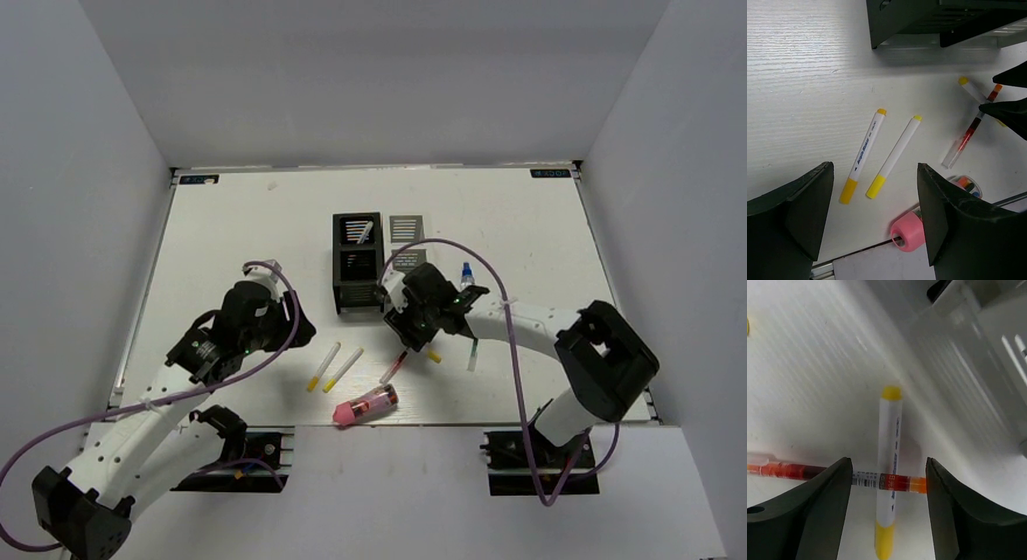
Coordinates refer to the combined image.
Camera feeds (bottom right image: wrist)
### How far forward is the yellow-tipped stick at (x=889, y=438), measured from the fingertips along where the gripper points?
About 0.019 m, forward only.

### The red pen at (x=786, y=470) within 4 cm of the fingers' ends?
no

